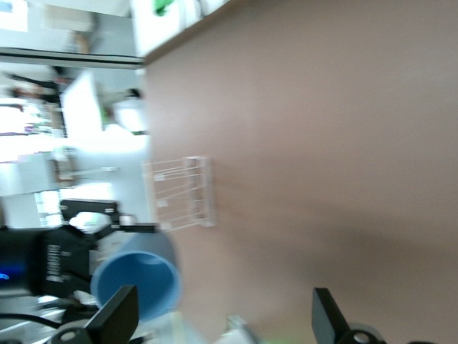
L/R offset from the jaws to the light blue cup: Left: 96 mm.
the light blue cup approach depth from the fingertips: 142 mm.
